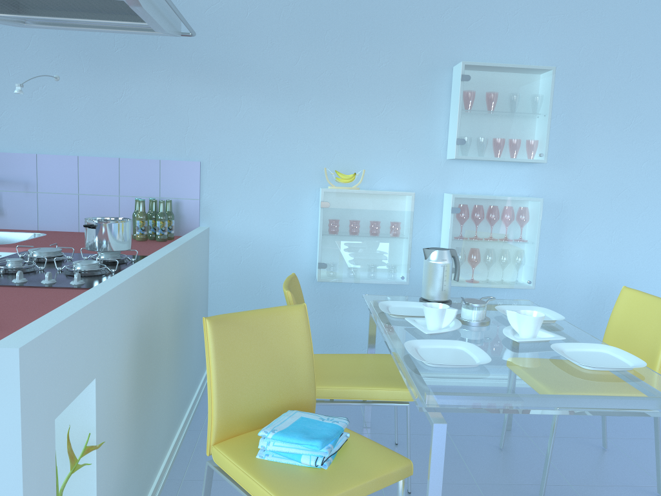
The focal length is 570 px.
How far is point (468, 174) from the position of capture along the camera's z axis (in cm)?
290

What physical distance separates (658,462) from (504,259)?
3.57 feet

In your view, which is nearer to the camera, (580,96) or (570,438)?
(570,438)

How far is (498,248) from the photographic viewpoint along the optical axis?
9.19 ft

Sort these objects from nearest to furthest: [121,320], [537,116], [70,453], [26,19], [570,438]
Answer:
[70,453]
[121,320]
[26,19]
[570,438]
[537,116]

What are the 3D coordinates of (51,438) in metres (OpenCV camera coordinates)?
(-0.52, 0.35, 1.06)

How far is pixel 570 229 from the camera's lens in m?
2.97

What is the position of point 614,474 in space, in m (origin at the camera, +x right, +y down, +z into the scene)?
(1.09, 0.87, 2.20)

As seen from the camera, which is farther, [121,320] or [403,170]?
[403,170]

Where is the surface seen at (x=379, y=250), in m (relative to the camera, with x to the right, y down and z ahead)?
(0.24, 0.01, 2.77)

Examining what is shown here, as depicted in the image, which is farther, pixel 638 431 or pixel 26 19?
pixel 638 431

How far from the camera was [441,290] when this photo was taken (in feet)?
7.52

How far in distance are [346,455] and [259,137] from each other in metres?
1.77

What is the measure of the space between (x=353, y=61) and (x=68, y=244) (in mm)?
1559

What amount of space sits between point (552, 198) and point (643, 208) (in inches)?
19.2

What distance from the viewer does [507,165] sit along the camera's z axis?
9.54 feet

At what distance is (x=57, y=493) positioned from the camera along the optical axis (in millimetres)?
1207

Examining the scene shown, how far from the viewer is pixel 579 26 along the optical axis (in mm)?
2834

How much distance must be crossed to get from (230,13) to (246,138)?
23.3 inches

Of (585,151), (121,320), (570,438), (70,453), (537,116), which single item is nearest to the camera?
(70,453)

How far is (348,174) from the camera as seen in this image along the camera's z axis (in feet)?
9.42

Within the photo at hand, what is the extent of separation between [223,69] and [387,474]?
6.81 feet

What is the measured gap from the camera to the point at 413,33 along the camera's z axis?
280cm
